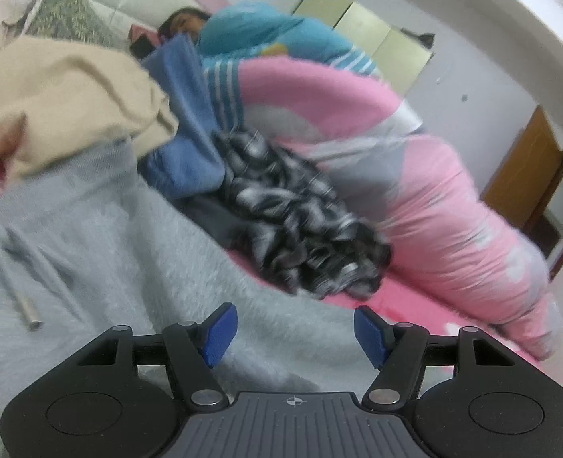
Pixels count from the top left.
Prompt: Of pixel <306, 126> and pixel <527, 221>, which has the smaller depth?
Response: pixel <306, 126>

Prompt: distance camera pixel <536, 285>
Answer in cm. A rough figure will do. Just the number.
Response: 62

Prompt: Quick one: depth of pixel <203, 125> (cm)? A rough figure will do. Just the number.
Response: 40

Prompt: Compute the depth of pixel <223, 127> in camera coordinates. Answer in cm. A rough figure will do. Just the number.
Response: 54

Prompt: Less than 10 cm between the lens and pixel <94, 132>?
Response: no

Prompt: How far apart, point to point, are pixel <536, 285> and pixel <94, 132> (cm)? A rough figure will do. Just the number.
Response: 101

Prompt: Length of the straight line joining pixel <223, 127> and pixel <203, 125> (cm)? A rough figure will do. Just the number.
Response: 15

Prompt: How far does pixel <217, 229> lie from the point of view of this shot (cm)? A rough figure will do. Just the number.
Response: 33

